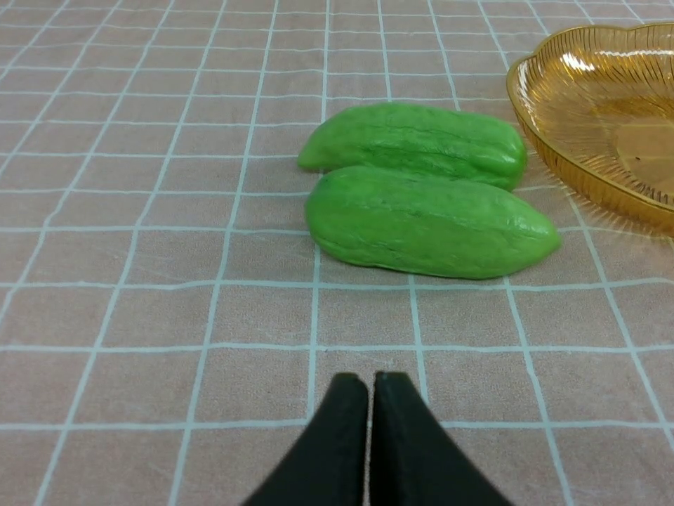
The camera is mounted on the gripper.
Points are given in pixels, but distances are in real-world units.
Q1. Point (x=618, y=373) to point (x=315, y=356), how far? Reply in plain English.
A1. 0.131m

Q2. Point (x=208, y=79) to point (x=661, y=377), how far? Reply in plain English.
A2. 0.363m

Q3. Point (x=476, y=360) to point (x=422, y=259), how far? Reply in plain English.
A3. 0.055m

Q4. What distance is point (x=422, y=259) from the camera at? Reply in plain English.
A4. The camera is 0.302m from point (x=422, y=259).

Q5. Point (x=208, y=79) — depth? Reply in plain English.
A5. That's 0.477m.

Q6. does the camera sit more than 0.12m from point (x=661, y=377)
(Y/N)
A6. Y

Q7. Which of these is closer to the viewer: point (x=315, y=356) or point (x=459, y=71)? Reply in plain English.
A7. Point (x=315, y=356), I think.

